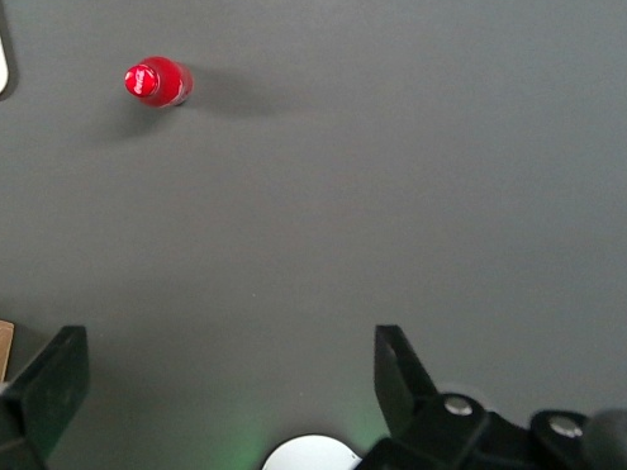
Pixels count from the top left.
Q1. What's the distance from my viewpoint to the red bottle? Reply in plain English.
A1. The red bottle sits about 44.4 cm away.

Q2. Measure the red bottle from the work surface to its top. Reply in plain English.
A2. I'd say 17.7 cm.

